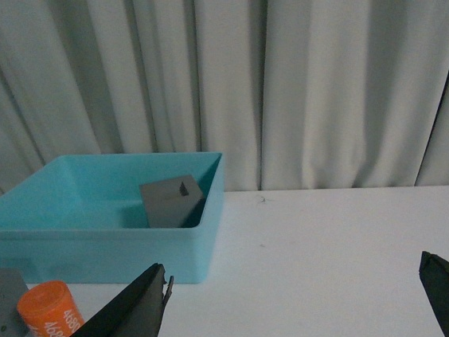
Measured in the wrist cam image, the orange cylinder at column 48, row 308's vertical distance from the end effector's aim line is 0.190 meters down.
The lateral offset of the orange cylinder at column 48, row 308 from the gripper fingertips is 0.218 meters to the left.
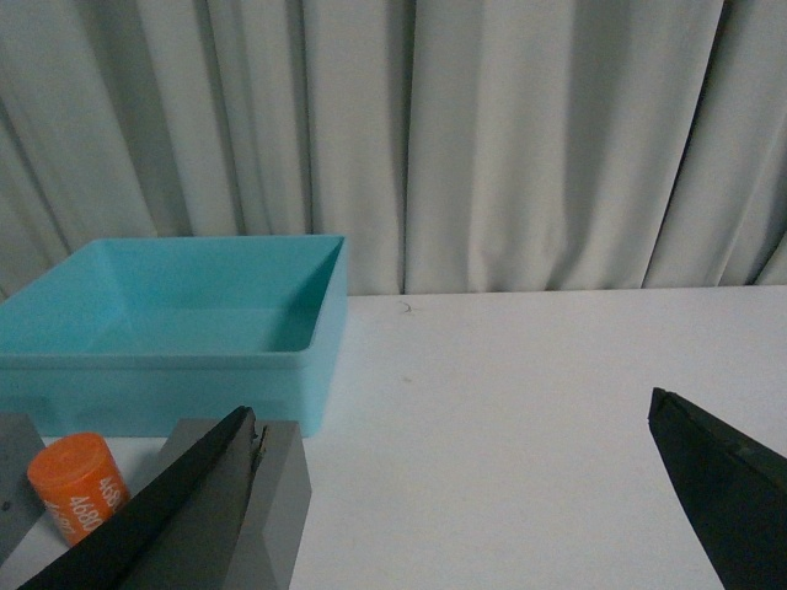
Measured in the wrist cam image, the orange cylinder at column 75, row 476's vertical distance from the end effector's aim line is 0.190 meters down.
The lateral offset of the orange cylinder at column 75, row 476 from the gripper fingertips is 0.218 meters to the left.
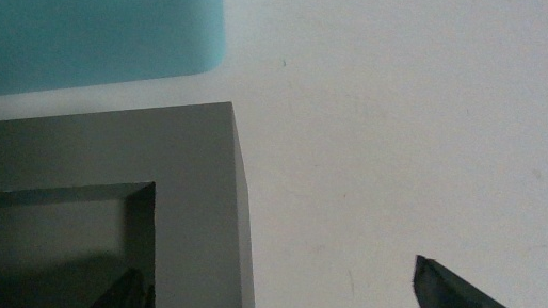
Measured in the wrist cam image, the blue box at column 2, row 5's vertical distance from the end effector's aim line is 0.049 meters up.
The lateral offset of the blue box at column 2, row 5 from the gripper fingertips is 0.085 meters to the left.
